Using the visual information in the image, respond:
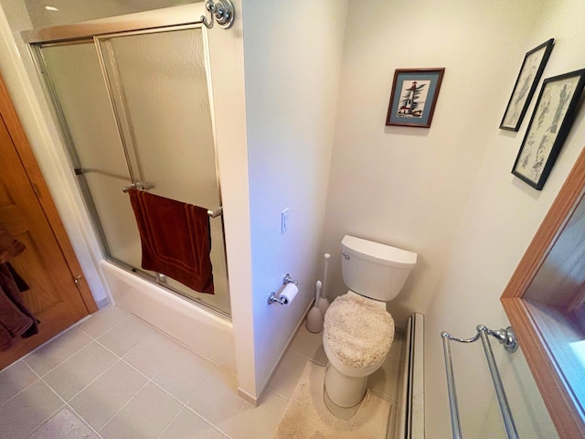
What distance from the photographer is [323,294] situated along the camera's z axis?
75.0 inches

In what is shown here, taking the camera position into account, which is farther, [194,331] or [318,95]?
[194,331]

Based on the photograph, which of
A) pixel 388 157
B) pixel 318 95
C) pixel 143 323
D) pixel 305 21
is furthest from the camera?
pixel 143 323

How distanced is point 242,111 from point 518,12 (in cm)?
124

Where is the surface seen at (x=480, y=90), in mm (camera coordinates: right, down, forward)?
(899, -619, 1094)

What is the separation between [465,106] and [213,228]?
1405mm

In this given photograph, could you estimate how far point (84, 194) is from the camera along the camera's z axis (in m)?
1.55

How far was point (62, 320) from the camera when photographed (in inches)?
65.7

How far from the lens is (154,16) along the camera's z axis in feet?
2.71

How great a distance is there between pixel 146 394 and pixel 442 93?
7.71ft

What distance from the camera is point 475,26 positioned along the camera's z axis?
1.02 meters

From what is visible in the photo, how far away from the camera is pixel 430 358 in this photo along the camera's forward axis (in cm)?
124

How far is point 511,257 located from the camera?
0.72 metres

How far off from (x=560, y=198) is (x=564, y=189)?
2cm

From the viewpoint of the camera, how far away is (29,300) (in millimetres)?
1476

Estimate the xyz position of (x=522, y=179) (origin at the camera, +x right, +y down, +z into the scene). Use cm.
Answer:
(75, -13, 75)

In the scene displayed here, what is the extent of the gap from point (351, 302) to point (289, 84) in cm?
128

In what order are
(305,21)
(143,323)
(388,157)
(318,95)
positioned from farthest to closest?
(143,323), (388,157), (318,95), (305,21)

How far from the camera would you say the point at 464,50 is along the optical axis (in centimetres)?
107

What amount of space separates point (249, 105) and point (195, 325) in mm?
1345

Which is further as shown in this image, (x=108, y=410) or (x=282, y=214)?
(x=108, y=410)

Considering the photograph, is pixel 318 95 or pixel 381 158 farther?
pixel 381 158

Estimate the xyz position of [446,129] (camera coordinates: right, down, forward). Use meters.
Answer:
(0.81, -0.47, 1.21)
